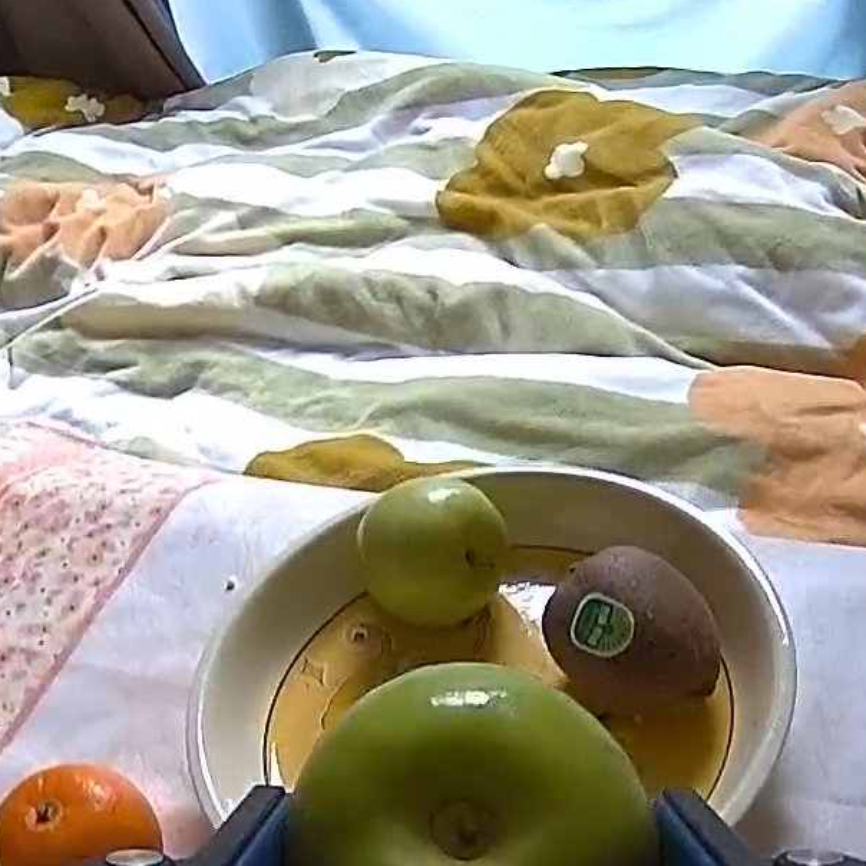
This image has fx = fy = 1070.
Question: In image pixel coordinates, with x growing rightward, does the stickered kiwi have a larger x value than the big green apple at [469, 845]?
Answer: yes

Question: If the stickered kiwi and the big green apple at [469, 845] swapped places, would the stickered kiwi look smaller to the camera afterward?
Answer: no

Question: If you convert top-origin pixel y to y-up coordinates using y' = height - y, which has the larger y', the stickered kiwi or the big green apple at [469, 845]?
Answer: the stickered kiwi

Question: Cutting the photo along a vertical line between the stickered kiwi and the big green apple at [469, 845], which half, left or right, would the big green apple at [469, 845] end up in?
Answer: left

